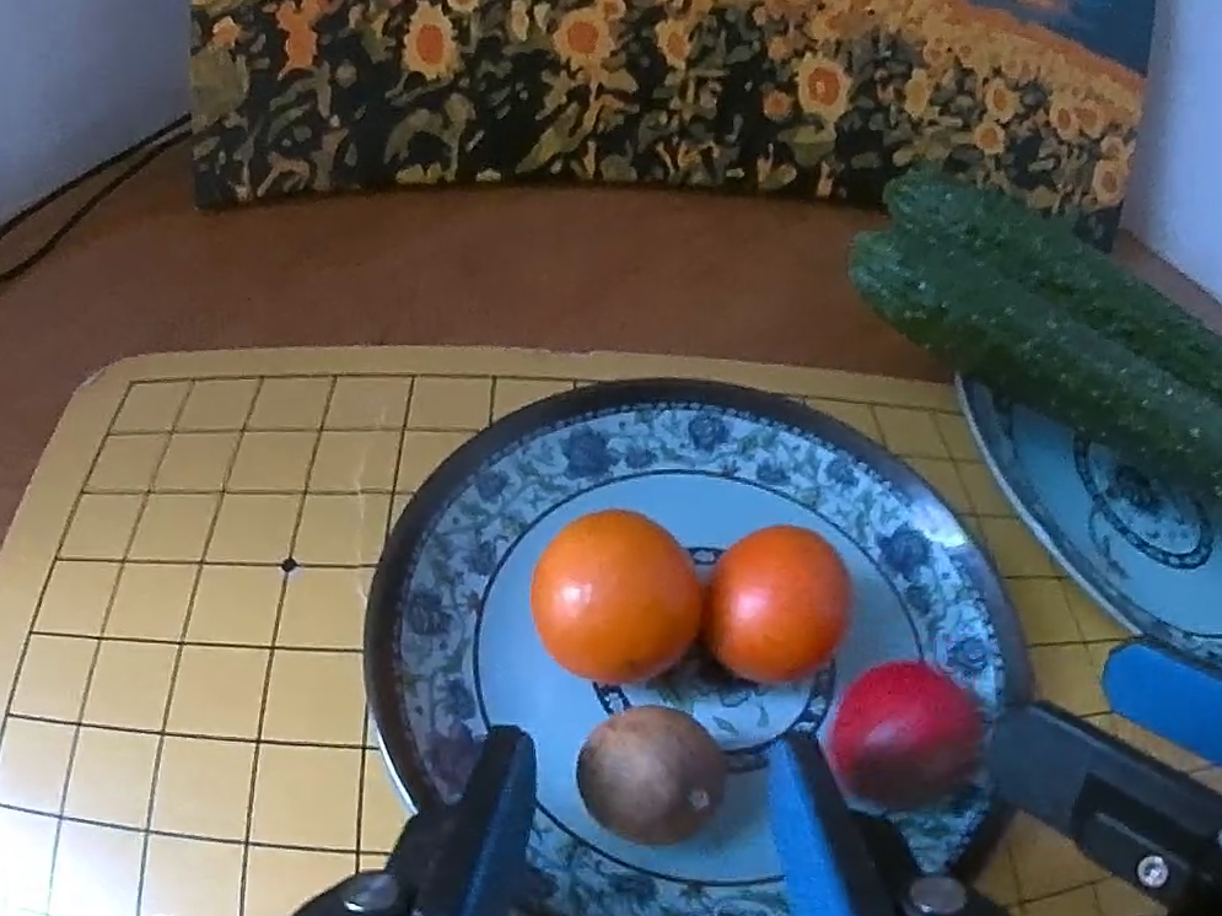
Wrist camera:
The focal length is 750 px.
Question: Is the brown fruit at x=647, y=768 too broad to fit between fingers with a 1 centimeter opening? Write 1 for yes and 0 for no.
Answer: 1

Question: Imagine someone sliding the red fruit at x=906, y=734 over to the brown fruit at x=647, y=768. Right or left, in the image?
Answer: left

